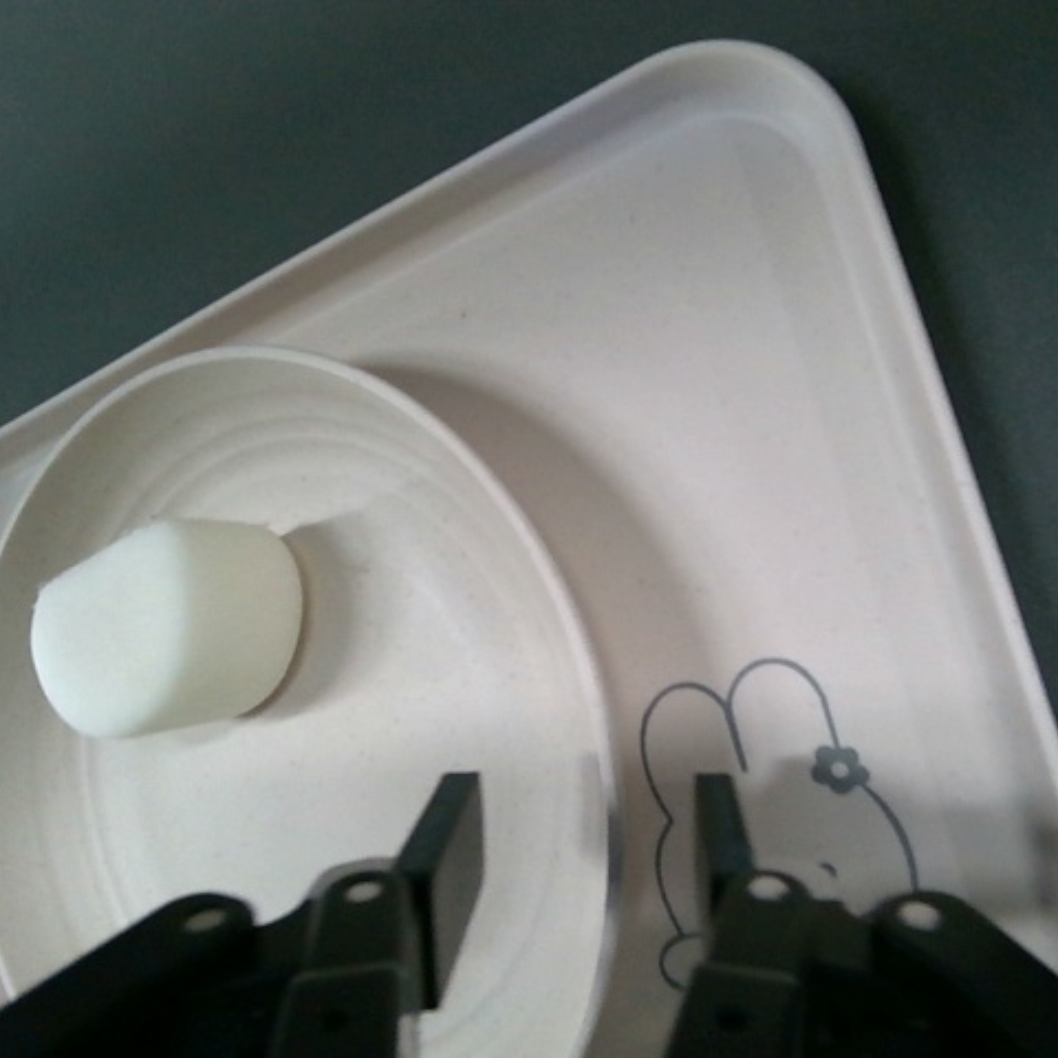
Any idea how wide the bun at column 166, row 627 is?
roughly 6.1 centimetres

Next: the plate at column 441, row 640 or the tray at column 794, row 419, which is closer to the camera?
the tray

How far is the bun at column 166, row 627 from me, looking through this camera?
roughly 18.0 centimetres

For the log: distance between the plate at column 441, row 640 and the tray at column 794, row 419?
roughly 9.4 centimetres

